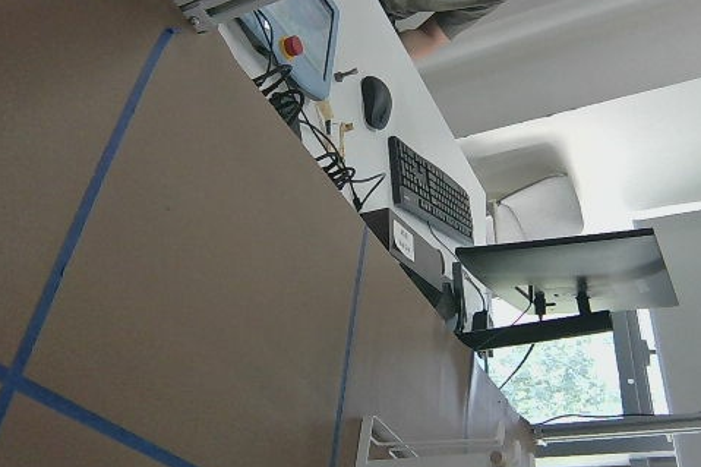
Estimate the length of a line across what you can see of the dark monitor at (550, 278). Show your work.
True size ≈ 31.4 cm
Edges: (485, 285), (665, 266)
Size in pixels = sqrt((665 - 485)^2 + (285 - 266)^2) = 181 px
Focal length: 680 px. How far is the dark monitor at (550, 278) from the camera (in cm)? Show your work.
Depth = focal length * true size / size in pixels = 680 * 31.4 / 181 = 118.0 cm
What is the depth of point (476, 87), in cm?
264.1
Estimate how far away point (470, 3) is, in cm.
189.0
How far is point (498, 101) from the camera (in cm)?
256.3
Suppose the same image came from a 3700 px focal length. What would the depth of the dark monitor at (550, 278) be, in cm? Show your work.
Depth = focal length * true size / size in pixels = 3700 * 31.4 / 181 = 641.9 cm
